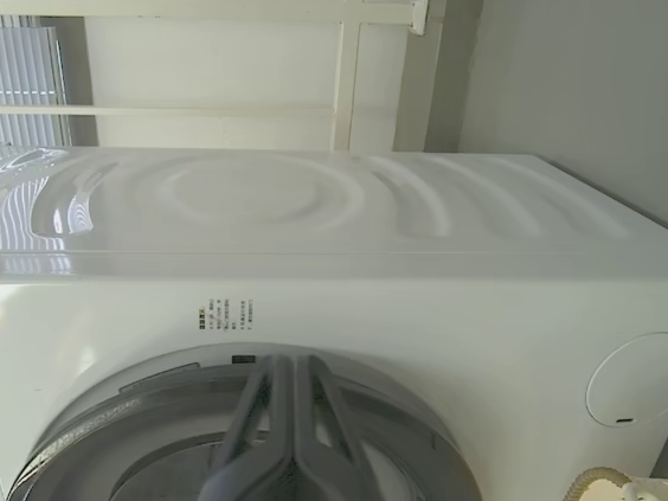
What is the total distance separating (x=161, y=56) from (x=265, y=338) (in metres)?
0.807

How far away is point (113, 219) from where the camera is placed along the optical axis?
51.1 centimetres

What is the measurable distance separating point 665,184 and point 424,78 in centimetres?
59.6

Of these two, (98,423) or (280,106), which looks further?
(280,106)

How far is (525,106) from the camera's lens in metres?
0.963

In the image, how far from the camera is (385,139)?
1256mm

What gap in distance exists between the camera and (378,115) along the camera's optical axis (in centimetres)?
123.7

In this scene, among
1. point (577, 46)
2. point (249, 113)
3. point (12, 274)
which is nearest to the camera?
point (12, 274)

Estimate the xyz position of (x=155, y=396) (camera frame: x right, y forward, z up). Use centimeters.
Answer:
(-13.6, 43.1, -11.2)

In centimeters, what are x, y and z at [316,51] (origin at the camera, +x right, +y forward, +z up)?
(-3.5, 115.7, 38.8)

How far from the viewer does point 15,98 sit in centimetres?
101.9

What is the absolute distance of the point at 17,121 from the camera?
1.033 meters

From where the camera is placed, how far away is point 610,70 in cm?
75.6

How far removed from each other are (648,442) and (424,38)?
82.9cm

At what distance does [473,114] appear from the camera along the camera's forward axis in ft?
3.752

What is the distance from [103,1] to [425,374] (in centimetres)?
85.3

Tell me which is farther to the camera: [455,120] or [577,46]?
[455,120]
